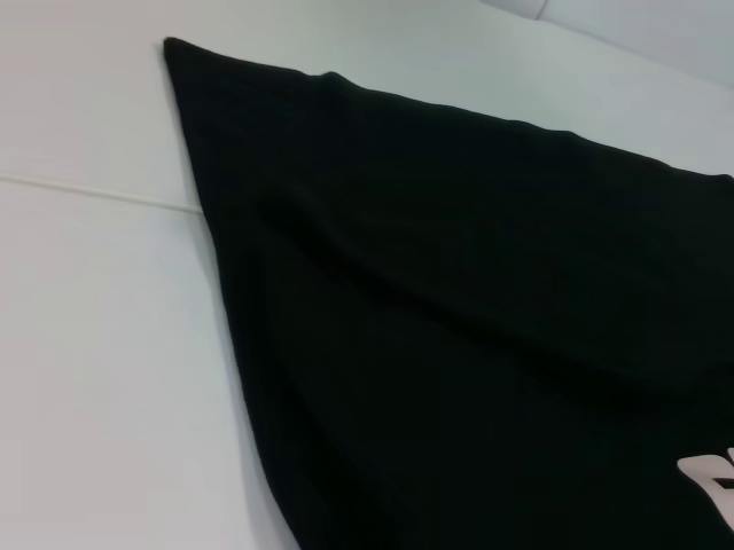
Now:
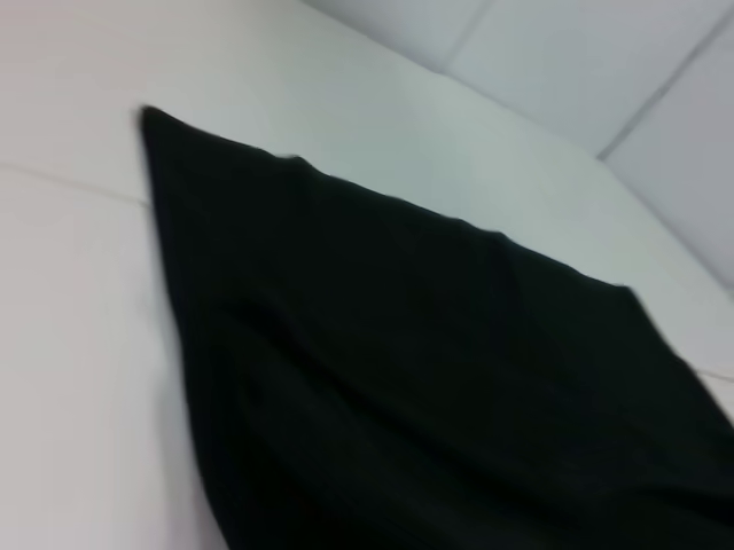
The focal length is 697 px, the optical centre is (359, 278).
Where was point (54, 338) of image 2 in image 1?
[108, 406]
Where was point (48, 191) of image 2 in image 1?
[105, 225]
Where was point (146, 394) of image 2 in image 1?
[222, 466]
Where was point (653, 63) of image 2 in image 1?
out of view
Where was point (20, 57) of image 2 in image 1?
[75, 78]
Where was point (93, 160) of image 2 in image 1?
[158, 182]
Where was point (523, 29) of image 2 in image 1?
out of view
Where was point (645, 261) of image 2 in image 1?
out of view
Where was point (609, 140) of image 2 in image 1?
out of view
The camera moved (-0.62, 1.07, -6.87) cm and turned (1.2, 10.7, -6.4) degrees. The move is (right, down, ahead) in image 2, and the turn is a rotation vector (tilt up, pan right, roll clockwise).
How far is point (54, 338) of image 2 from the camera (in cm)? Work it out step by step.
In image 1: (108, 406)
Lens distortion: small
Corrected for the turn = (108, 406) rotated by (-1.2, -10.7, 6.4) degrees = (-68, 395)
Disparity in x = -68 - 54 = -122 px
Pixels from centre = -68 - 359 = -427 px
Depth = (focal length * move right - pixels from centre * move ahead) / disparity = (697 * (-0.62) - (-427) * (-6.87)) / (-122) = (-432.14 - 2933.49) / (-122) = -3365.63 / (-122) = 27.6 cm
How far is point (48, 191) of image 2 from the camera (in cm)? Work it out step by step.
In image 1: (105, 225)
Lens distortion: small
Corrected for the turn = (105, 225) rotated by (-1.2, -10.7, 6.4) degrees = (-47, 197)
Disparity in x = -47 - 48 = -95 px
Pixels from centre = -47 - 359 = -406 px
Depth = (focal length * move right - pixels from centre * move ahead) / disparity = (697 * (-0.62) - (-406) * (-6.87)) / (-95) = (-432.14 - 2789.22) / (-95) = -3221.36 / (-95) = 33.9 cm
